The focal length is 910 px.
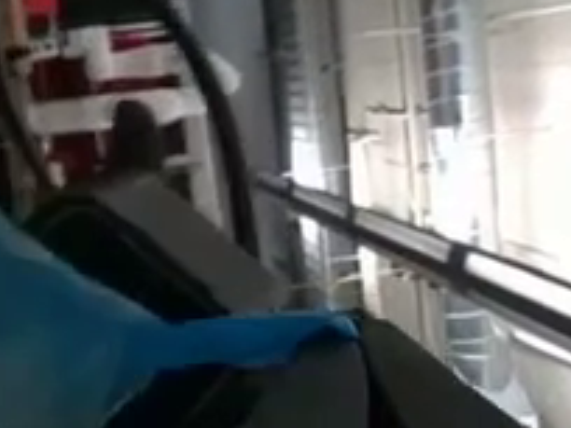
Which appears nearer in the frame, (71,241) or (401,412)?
(401,412)

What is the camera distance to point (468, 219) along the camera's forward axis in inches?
166.97

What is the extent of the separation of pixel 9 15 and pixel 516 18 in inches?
92.68

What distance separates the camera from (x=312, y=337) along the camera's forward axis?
0.328ft

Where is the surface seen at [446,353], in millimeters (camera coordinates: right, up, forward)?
(785, -683, 4446)

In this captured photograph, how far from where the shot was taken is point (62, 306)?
0.409ft

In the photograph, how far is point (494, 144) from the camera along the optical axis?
4.28m

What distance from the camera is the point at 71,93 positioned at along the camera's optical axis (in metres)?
2.65

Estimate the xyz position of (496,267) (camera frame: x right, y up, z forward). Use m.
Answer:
(0.705, -0.177, 3.038)

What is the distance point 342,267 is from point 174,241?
5097 mm

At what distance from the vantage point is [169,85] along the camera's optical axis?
104.83 inches

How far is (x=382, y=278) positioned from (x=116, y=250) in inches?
191.55

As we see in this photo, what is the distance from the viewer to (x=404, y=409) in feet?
0.27

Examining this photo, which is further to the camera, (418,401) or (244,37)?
(244,37)

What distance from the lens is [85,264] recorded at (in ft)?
0.56

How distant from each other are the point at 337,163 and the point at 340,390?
5.12 metres
